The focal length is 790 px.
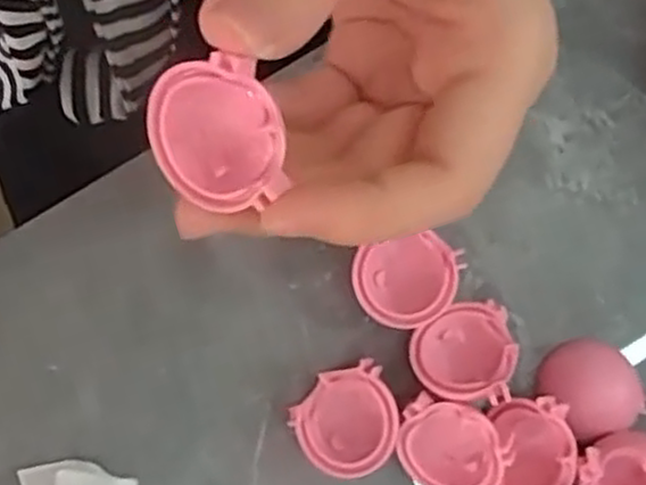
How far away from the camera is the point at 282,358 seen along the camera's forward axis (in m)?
0.239

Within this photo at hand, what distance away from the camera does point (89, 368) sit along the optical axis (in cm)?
24.3

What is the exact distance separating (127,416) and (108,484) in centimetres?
2.1

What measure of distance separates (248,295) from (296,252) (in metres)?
0.020

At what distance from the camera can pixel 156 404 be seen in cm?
24.0

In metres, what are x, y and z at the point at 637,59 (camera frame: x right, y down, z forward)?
(0.098, -0.057, 0.245)

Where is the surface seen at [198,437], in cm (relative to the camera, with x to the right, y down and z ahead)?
(-3.7, 5.8, 23.8)

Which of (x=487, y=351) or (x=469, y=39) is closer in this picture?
(x=469, y=39)

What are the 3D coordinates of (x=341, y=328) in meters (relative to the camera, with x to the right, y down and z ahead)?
(0.006, 0.026, 0.239)

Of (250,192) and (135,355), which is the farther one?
(135,355)

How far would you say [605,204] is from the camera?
0.783ft

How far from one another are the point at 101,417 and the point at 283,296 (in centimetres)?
6.5

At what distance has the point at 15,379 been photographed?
244 mm

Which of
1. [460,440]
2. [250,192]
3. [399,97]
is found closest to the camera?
[250,192]

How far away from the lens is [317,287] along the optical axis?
24.2 cm

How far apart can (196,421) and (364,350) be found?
0.180 ft

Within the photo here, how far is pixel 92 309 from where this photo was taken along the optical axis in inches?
9.66

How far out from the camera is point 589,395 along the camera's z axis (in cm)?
22.4

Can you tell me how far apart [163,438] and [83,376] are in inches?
1.21

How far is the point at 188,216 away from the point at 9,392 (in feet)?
0.373

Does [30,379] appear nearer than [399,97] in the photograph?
No

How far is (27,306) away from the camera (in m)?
0.246

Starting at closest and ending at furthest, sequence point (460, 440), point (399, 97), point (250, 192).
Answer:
point (250, 192) → point (399, 97) → point (460, 440)
